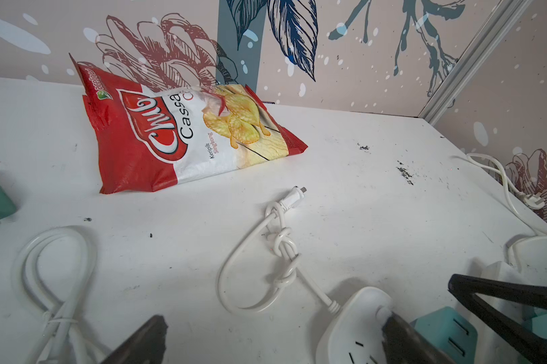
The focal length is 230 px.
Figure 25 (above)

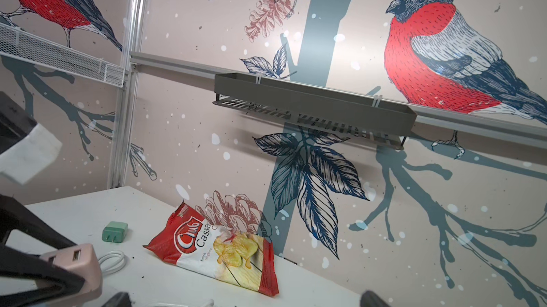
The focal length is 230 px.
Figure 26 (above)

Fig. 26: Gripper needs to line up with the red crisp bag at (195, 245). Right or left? left
